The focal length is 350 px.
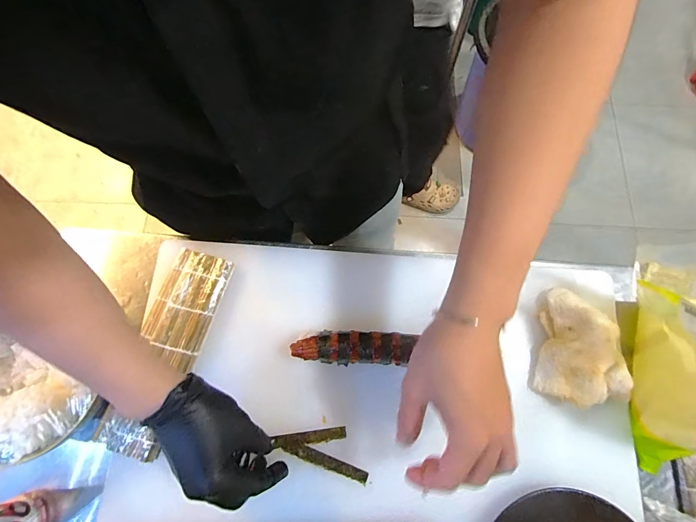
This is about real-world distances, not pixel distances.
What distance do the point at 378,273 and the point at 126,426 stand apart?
0.34m

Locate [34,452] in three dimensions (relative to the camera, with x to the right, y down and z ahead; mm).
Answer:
(-312, 190, 352)

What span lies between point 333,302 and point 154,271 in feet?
0.78

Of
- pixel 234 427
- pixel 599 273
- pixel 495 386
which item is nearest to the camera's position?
pixel 495 386

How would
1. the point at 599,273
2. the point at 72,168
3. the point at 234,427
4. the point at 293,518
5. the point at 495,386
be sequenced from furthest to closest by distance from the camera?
the point at 72,168, the point at 599,273, the point at 293,518, the point at 234,427, the point at 495,386

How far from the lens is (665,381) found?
1.330 ft

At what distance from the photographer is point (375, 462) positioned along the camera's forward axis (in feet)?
1.31

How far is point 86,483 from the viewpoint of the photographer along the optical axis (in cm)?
44.5

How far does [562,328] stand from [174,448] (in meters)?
0.45

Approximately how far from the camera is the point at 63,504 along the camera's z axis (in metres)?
0.41

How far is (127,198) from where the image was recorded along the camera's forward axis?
4.728 feet

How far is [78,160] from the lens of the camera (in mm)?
1395

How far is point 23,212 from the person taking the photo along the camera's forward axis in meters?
0.29

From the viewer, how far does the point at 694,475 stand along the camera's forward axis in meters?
0.41

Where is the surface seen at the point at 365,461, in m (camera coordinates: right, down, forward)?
(0.019, 0.227, 0.400)

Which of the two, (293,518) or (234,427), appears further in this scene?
(293,518)

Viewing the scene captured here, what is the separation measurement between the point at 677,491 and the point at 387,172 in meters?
0.52

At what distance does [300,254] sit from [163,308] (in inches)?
7.10

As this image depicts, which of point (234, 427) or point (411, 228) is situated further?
point (411, 228)

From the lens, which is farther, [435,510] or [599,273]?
[599,273]

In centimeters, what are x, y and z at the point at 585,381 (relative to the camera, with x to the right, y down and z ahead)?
(26.3, 13.4, 39.1)

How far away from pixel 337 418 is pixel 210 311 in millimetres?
200

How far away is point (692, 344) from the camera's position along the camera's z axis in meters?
0.36
